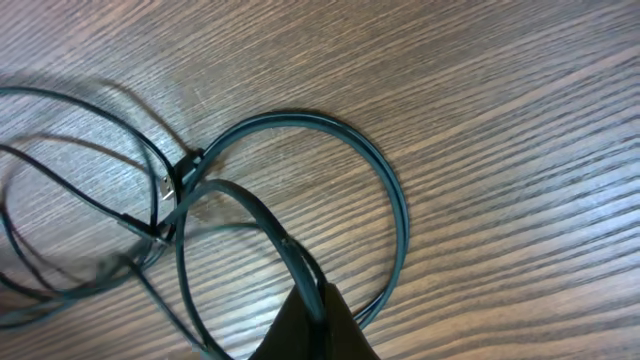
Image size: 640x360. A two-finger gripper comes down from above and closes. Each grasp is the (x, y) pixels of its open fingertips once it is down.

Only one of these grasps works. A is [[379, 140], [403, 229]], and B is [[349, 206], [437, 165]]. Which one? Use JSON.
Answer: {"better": "B", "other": "finger_hits_object"}

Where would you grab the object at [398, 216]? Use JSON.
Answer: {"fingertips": [[362, 189], [419, 169]]}

